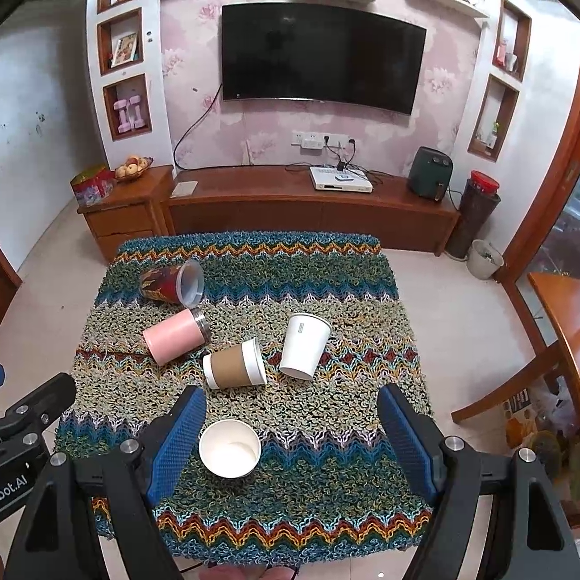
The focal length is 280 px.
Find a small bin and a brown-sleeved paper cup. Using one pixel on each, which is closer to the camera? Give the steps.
Small bin: at (484, 258), depth ≈ 144.3 cm
Brown-sleeved paper cup: at (235, 364), depth ≈ 37.1 cm
Compare the depths: 37.1 < 144.3
Closer to the camera: brown-sleeved paper cup
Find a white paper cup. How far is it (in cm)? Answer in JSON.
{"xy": [304, 345], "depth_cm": 39.6}
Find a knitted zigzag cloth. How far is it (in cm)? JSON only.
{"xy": [333, 468], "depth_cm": 34.4}
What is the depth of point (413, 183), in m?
1.42
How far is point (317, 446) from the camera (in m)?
0.36
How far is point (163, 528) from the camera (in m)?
0.27
